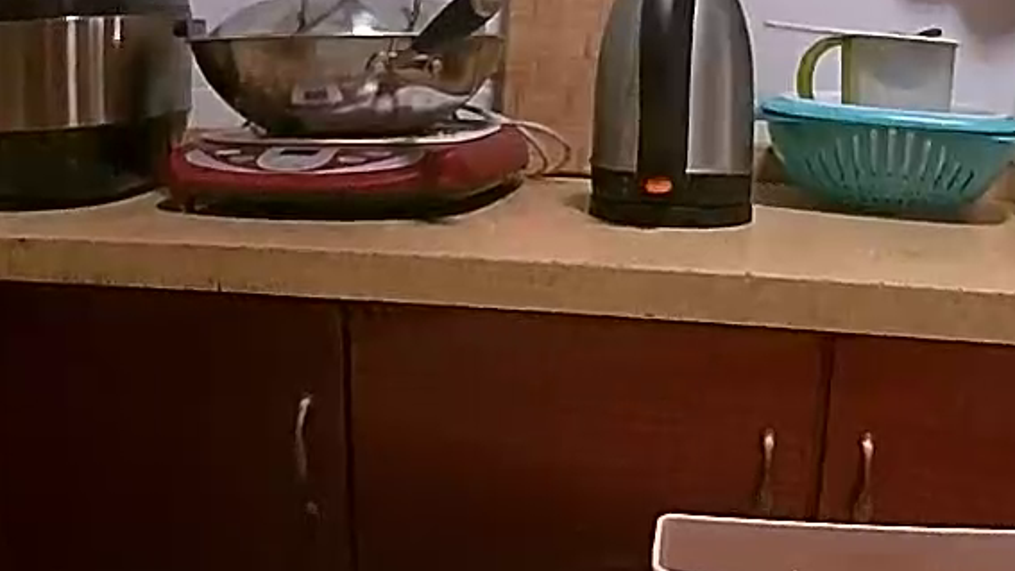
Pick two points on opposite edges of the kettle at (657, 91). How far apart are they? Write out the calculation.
Physical span: about 13.9 cm
Edges: (596, 90), (752, 93)
Apparent span = sqrt((752 - 596)^2 + (93 - 90)^2) = 156 px
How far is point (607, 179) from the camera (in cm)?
95.6
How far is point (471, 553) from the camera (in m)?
0.865
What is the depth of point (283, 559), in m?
0.895
